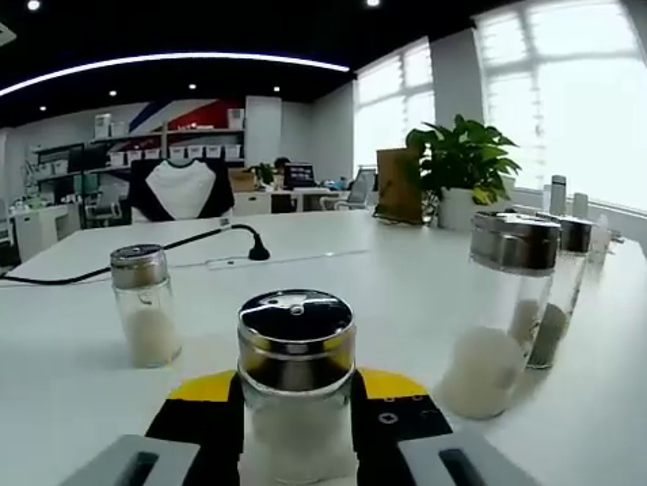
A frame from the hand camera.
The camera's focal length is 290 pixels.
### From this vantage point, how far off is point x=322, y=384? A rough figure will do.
3 in

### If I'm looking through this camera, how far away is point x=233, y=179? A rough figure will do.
111 in

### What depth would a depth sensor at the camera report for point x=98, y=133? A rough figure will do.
138 in

